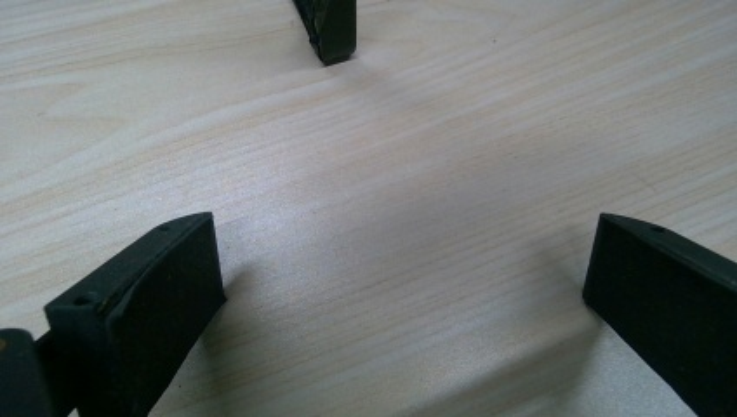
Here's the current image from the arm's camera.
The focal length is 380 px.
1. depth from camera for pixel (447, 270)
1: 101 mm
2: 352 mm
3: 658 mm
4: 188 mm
1: 101 mm
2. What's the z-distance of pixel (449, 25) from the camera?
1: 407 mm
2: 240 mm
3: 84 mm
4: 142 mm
4: 142 mm
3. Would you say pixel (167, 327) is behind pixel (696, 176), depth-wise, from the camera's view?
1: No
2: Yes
1: No
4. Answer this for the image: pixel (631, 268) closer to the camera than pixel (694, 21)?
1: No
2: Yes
2: Yes
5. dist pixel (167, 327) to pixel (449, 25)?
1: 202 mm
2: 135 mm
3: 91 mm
2: 135 mm
